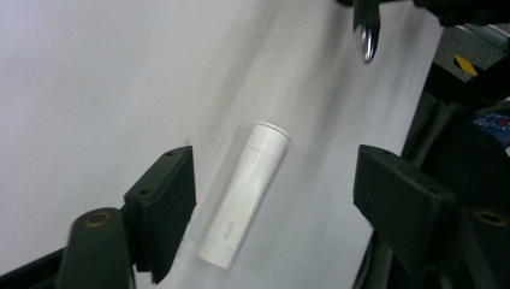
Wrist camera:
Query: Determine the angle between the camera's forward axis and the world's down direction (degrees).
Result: around 14°
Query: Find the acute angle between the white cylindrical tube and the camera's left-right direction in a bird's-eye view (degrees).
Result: around 66°
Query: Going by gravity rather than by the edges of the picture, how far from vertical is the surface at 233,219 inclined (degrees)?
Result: around 86°
